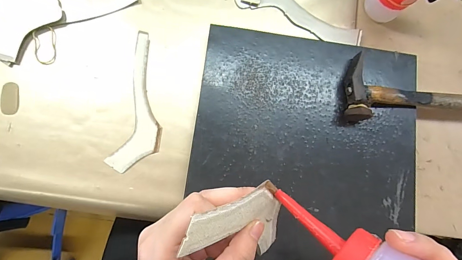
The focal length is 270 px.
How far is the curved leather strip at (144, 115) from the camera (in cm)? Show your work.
Opposite edges: (147, 32), (111, 168)
True span ≈ 18.8 cm
Span in the image = sqrt((147 - 111)^2 + (168 - 32)^2) = 141 px
Depth = focal length * true span / span in the image = 270 * 18.8 / 141 = 36.0 cm
